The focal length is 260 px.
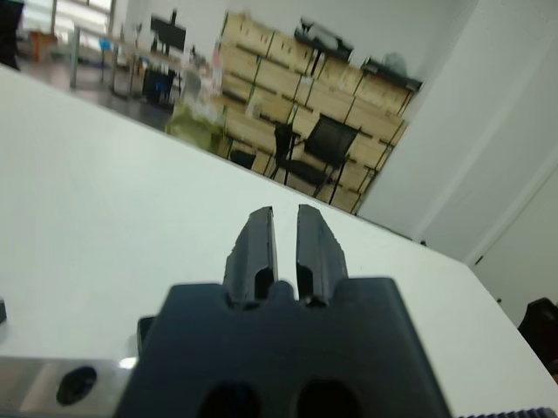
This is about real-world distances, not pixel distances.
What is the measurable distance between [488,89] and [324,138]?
1.360 meters

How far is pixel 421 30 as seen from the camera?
8.174 feet

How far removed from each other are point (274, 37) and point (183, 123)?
1.324m

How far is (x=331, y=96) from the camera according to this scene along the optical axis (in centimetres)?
254.2

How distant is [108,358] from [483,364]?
44.6cm

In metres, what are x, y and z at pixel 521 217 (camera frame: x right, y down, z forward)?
(2.015, -0.054, 2.204)

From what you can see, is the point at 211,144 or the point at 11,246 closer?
the point at 11,246

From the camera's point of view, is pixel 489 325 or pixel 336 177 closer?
pixel 489 325

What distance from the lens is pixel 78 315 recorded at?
20.1cm

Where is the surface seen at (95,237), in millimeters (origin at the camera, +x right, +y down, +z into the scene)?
(-209, 15, 279)

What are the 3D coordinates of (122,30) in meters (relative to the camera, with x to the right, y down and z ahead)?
(-2.320, -2.700, 3.548)

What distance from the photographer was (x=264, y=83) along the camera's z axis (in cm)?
272.4

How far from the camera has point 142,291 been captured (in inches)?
9.64

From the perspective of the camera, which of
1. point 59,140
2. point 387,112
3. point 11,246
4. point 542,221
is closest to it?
point 11,246

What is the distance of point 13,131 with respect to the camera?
1.299 feet

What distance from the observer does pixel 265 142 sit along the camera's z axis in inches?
99.40

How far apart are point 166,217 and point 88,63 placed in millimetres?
4594

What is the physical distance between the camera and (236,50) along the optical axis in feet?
8.759

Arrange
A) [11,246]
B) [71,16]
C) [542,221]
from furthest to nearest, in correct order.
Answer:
1. [71,16]
2. [542,221]
3. [11,246]

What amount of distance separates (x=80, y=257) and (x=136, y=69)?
168.26 inches

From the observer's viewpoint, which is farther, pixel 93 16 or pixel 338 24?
pixel 93 16

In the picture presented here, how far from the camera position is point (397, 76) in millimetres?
2526

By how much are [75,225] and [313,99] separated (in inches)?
104.80
